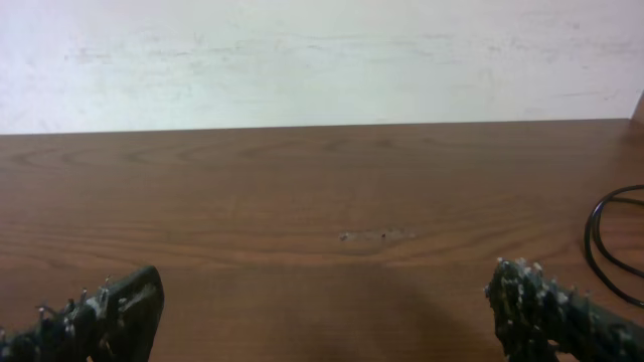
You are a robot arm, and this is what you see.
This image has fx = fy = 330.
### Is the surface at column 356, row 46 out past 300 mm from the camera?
yep

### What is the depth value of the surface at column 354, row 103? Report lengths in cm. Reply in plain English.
Relative to the camera, the surface at column 354, row 103 sits at a depth of 59.4 cm.

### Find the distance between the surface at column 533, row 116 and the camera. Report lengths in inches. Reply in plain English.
From the lens, the surface at column 533, row 116 is about 23.6 in away.

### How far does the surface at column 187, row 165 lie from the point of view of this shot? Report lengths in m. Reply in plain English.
The camera sees the surface at column 187, row 165 at a depth of 0.506 m.

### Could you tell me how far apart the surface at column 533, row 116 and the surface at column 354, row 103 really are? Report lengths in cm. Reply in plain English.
Straight-line distance, the surface at column 533, row 116 to the surface at column 354, row 103: 33.4 cm.

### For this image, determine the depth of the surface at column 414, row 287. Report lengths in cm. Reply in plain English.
The z-distance from the camera to the surface at column 414, row 287 is 29.7 cm.

